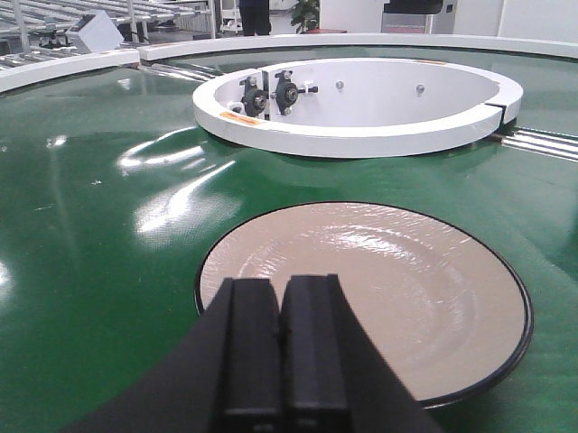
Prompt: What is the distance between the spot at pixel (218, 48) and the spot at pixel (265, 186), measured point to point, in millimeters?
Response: 1080 mm

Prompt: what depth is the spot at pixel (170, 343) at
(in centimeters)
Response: 31.4 cm

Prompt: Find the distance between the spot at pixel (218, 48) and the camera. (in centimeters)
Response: 148.9 cm

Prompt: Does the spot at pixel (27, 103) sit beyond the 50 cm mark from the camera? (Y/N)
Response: Y

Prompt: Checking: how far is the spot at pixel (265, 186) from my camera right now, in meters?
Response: 0.542 m

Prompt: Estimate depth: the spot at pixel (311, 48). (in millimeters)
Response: 1548 mm

